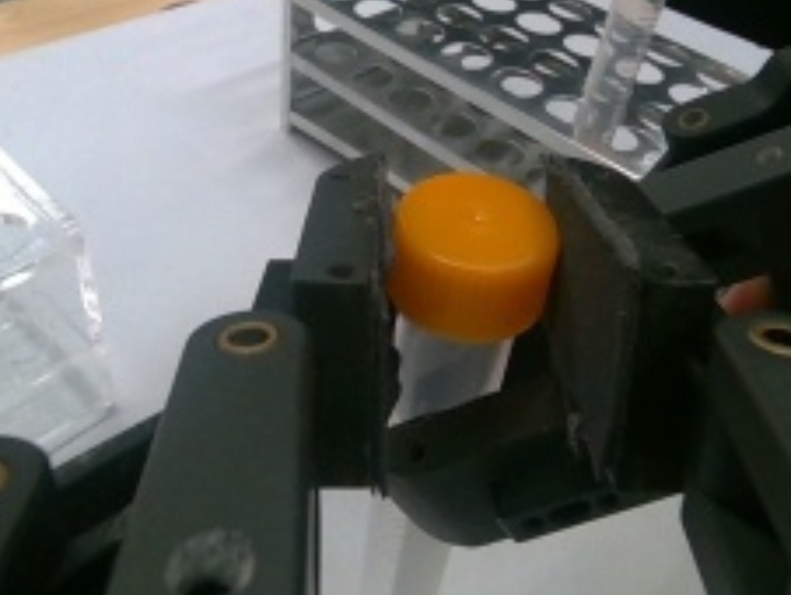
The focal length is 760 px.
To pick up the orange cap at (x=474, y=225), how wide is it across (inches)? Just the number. 0.8
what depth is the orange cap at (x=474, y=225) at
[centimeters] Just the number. 9.4
